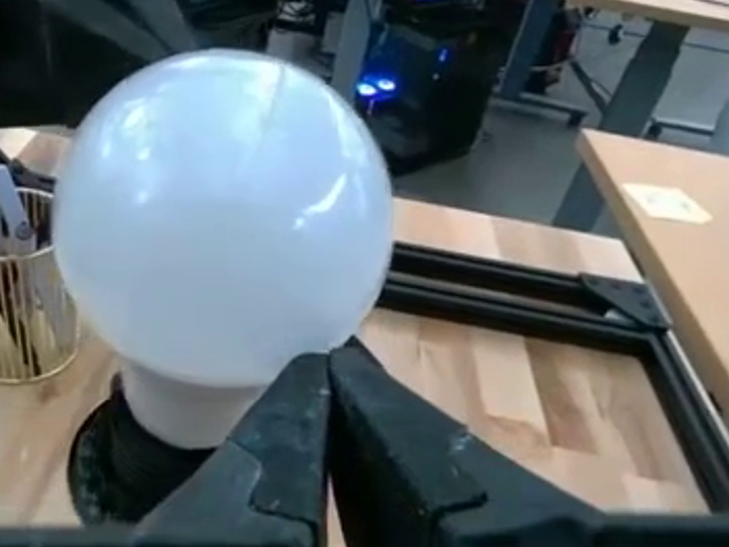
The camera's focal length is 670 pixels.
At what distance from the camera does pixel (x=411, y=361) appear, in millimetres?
~512 millimetres
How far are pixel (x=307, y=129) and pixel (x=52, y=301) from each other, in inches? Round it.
~13 inches
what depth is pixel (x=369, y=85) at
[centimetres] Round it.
~233 centimetres
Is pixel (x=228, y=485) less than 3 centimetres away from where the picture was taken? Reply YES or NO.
NO
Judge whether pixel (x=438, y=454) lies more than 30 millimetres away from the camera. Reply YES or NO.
YES
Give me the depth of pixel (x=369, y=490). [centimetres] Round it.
~8 centimetres
